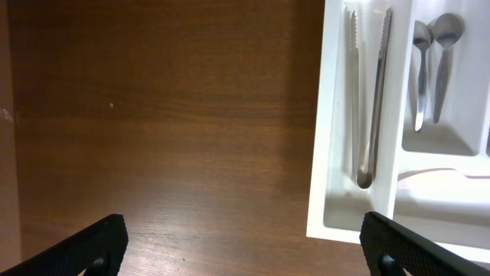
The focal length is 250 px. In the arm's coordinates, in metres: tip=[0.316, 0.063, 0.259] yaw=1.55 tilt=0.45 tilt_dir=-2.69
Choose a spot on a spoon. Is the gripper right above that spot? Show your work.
Spoon: at (423, 34)
Going straight down, the gripper lands at: (285, 152)
Gap right in the image ≈ 0.166 m
Gap up in the image ≈ 0.152 m
Image right, in the arm's axes = (cos(yaw), sin(yaw)) = (cos(1.55), sin(1.55)) = (0.021, 1.000)
Image up, in the arm's axes = (-sin(yaw), cos(yaw)) = (-1.000, 0.021)
Move = gap right · image right + gap up · image up = 0.166 · (0.021, 1.000) + 0.152 · (-1.000, 0.021) = (-0.149, 0.169) m
New position = tip + move = (0.316, 0.063) + (-0.149, 0.169) = (0.167, 0.232) m
Distance to move = √((-0.149)² + 0.169²) = 0.225 m
Lined up (within 0.02 m)? 0.225 ≥ 0.02, so no
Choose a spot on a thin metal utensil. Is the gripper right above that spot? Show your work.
Thin metal utensil: at (366, 175)
Going straight down, the gripper lands at: (285, 152)
Gap right in the image ≈ 0.110 m
Gap up in the image ≈ -0.027 m
Image right, in the arm's axes = (cos(yaw), sin(yaw)) = (cos(1.55), sin(1.55)) = (0.021, 1.000)
Image up, in the arm's axes = (-sin(yaw), cos(yaw)) = (-1.000, 0.021)
Move = gap right · image right + gap up · image up = 0.110 · (0.021, 1.000) + (-0.027) · (-1.000, 0.021) = (0.029, 0.109) m
New position = tip + move = (0.316, 0.063) + (0.029, 0.109) = (0.345, 0.172) m
Distance to move = √(0.029² + 0.109²) = 0.113 m
Lined up (within 0.02 m)? 0.113 ≥ 0.02, so no
